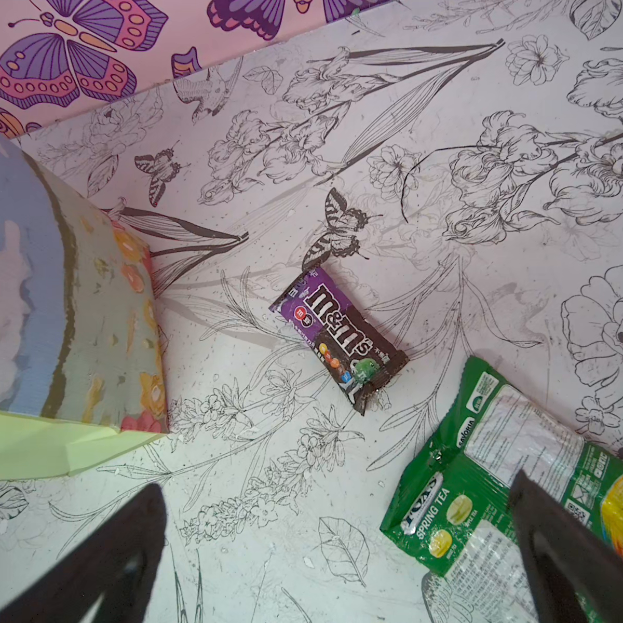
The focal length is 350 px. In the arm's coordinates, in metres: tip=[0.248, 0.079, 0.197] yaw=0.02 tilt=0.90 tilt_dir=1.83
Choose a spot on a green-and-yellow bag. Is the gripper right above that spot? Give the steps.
Green-and-yellow bag: pixel (457, 502)
Going straight down, the gripper lands at: (406, 481)
Gap right in the picture ~ 0.032 m
Gap up in the picture ~ -0.011 m
Picture right, in the arm's axes = (cos(yaw), sin(yaw)) = (cos(0.02), sin(0.02)) = (1.000, 0.020)
Picture up, in the arm's axes = (-sin(yaw), cos(yaw)) = (-0.020, 1.000)
Move = gap right * picture right + gap up * picture up = 0.032 * (1.000, 0.020) + (-0.011) * (-0.020, 1.000) = (0.032, -0.010) m
Target = tip + move = (0.248, 0.079) + (0.032, -0.010) = (0.280, 0.069) m
Length of the move = sqrt(0.032**2 + (-0.010)**2) = 0.034 m
Lined up (within 0.02 m)? 0.034 >= 0.02, so no
